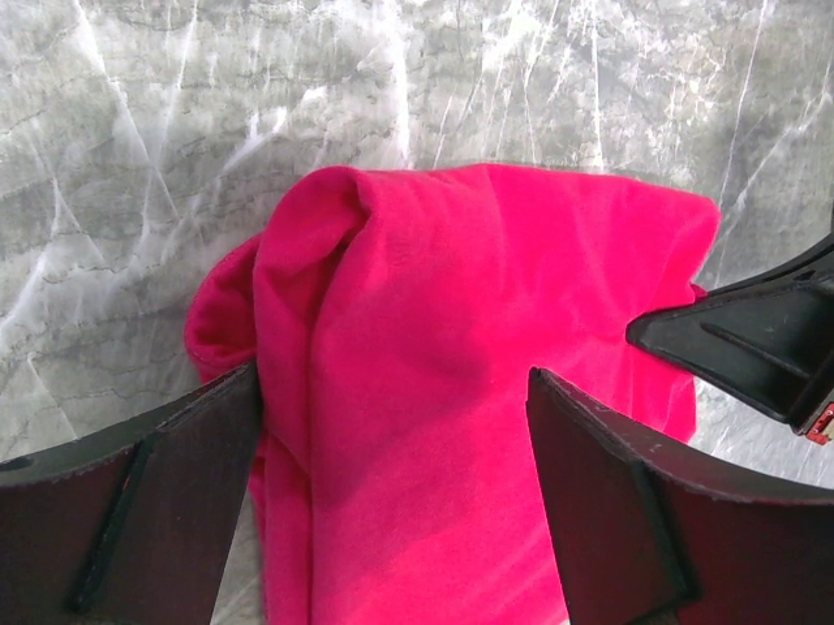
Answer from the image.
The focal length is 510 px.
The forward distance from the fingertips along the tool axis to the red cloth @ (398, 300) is 19 mm.
